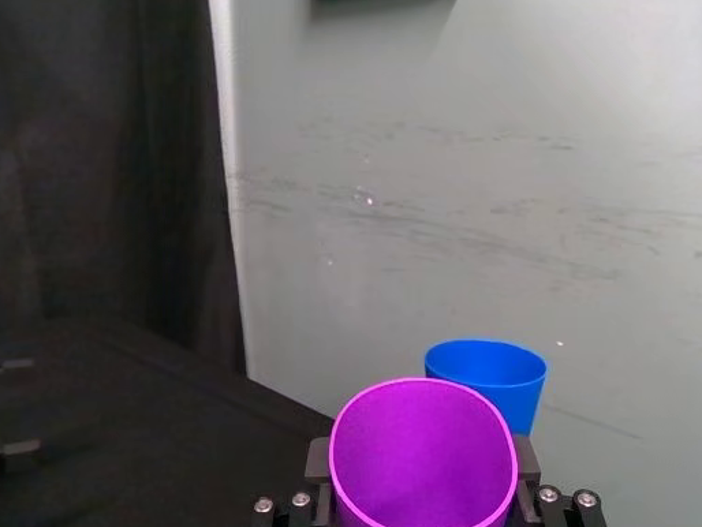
Query: Pixel (616, 172) is how far from the camera, in centimeters? Leave out the unit.
Result: 58.6
Query: Figure out the depth difference between pixel (512, 286) and the closer pixel (211, 477)
Use centimeters. Leave out the unit.
Result: 23.6
Query: At what distance from the camera does pixel (657, 145) appear, in centimeters? Leave out the unit.
Result: 55.3
